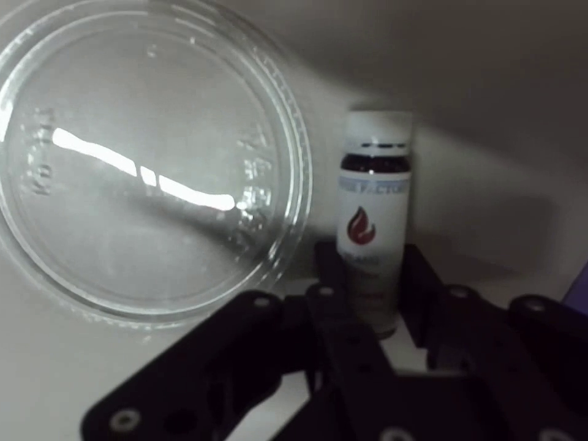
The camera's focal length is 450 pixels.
Question: How far into the scene is the bowl at (138, 257), counting from the camera in cm? Just the number.
Answer: 17.1

Question: Looking at this photo, what's the depth of the small white bottle at (373, 215) in cm? Just the number.
Answer: 14.9

Question: Tell me the distance from the viewpoint to the spot at pixel (13, 290). Use cm. Just the number.
Answer: 17.2

Question: Looking at this photo, what's the depth of the spot at pixel (544, 123) in cm? Just the number.
Answer: 16.8

Question: Does the spot at pixel (180, 365) appear closer to the camera than the spot at pixel (377, 89) in this picture? Write 1 for yes and 0 for no.
Answer: 1

Question: the camera and the spot at pixel (94, 139) more than 10 cm apart? Write 1 for yes and 0 for no.
Answer: 1

Question: Tell me the distance from the viewpoint to the spot at pixel (182, 173). Use cm. Just the number.
Answer: 16.5

